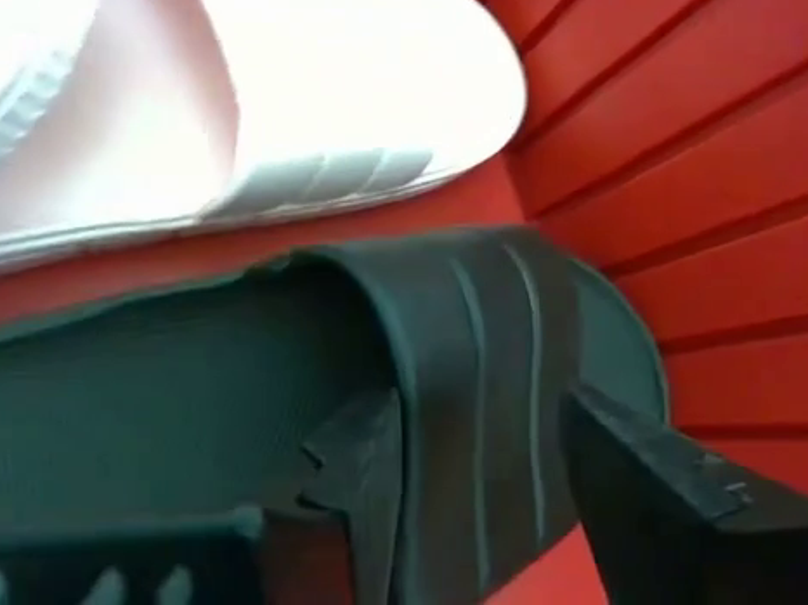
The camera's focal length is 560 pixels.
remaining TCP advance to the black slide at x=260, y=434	4 cm.
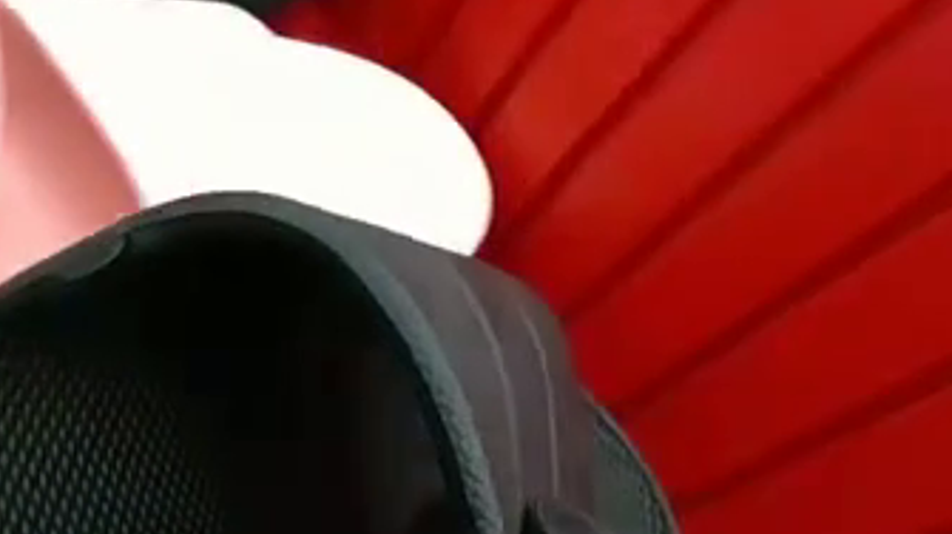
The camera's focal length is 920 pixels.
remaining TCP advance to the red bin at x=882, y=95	10 cm.
